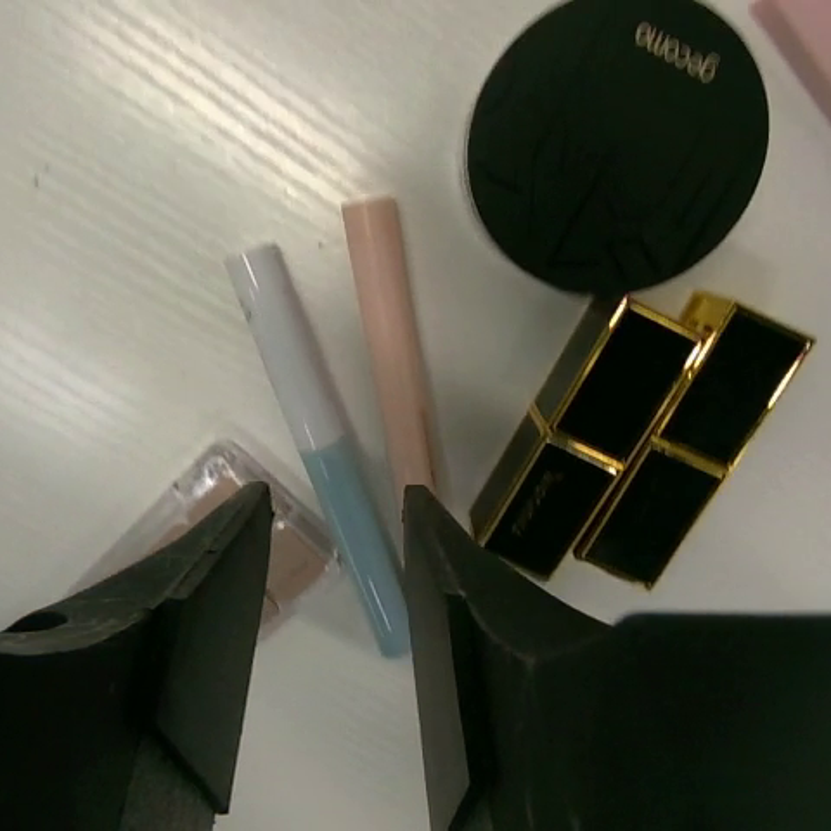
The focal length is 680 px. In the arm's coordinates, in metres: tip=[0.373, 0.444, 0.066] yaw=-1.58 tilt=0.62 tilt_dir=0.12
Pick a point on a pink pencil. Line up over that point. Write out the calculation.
Pink pencil: at (386, 329)
Where the gripper would land: (355, 440)
Gap right in the image ~ 0.008 m
Gap up in the image ~ 0.031 m
Image right, in the arm's axes = (cos(yaw), sin(yaw)) = (cos(-1.58), sin(-1.58)) = (-0.009, -1.000)
Image up, in the arm's axes = (-sin(yaw), cos(yaw)) = (1.000, -0.009)
Move = gap right * image right + gap up * image up = 0.008 * (-0.009, -1.000) + 0.031 * (1.000, -0.009) = (0.031, -0.008) m
New position = tip + move = (0.373, 0.444) + (0.031, -0.008) = (0.404, 0.436) m
Length of the move = sqrt(0.031**2 + (-0.008)**2) = 0.032 m
Already lined up (within 0.02 m)? 0.032 >= 0.02, so no
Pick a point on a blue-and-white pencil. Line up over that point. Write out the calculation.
Blue-and-white pencil: at (303, 416)
Where the gripper would land: (355, 440)
Gap right in the image ~ -0.015 m
Gap up in the image ~ 0.007 m
Image right, in the arm's axes = (cos(yaw), sin(yaw)) = (cos(-1.58), sin(-1.58)) = (-0.009, -1.000)
Image up, in the arm's axes = (-sin(yaw), cos(yaw)) = (1.000, -0.009)
Move = gap right * image right + gap up * image up = -0.015 * (-0.009, -1.000) + 0.007 * (1.000, -0.009) = (0.007, 0.015) m
New position = tip + move = (0.373, 0.444) + (0.007, 0.015) = (0.380, 0.459) m
Length of the move = sqrt(0.007**2 + 0.015**2) = 0.017 m
Already lined up (within 0.02 m)? 0.017 < 0.02, so yes
